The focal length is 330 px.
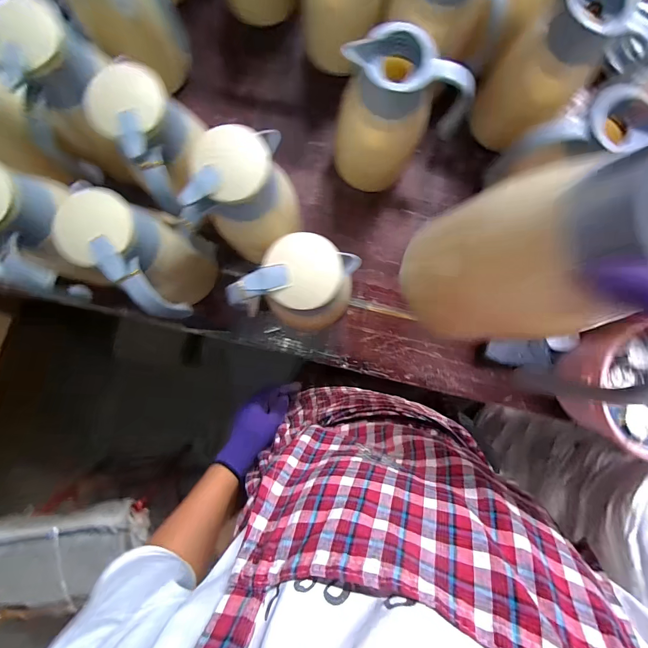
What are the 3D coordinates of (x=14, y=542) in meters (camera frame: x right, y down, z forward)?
(-0.857, 0.605, 0.926)

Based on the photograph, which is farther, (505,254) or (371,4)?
(371,4)

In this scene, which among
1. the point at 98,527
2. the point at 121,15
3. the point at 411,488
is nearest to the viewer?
the point at 411,488

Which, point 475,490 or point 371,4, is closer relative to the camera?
point 475,490

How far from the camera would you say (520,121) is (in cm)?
53.7

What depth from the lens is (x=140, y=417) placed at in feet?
4.898

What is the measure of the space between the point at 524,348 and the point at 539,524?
458mm

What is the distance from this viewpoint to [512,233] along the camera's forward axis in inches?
10.54

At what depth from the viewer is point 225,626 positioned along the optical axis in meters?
0.184

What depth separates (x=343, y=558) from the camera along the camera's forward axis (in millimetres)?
195

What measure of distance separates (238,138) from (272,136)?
0.136 feet

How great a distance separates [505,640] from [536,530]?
0.292ft

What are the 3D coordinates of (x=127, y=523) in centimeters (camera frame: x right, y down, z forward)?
(-50.3, 51.0, 85.2)

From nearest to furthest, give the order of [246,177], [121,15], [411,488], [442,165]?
[411,488] → [246,177] → [121,15] → [442,165]

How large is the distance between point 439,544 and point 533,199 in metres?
0.253

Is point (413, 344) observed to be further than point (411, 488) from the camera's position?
Yes

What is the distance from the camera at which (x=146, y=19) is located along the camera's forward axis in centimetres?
50.1

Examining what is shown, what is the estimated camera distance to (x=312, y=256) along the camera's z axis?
1.238 feet

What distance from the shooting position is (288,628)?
174mm

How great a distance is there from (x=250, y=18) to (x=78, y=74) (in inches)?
14.21

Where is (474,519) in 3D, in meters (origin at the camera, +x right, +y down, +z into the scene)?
(0.102, 0.133, 0.224)

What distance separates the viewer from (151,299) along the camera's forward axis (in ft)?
1.422

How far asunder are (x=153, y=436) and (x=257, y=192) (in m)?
1.515
